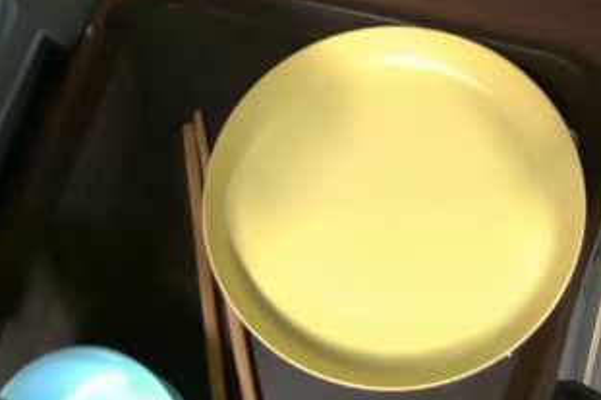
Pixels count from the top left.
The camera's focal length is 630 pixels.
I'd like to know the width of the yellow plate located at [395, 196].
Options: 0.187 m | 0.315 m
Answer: 0.187 m
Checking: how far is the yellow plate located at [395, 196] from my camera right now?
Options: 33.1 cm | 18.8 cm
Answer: 33.1 cm
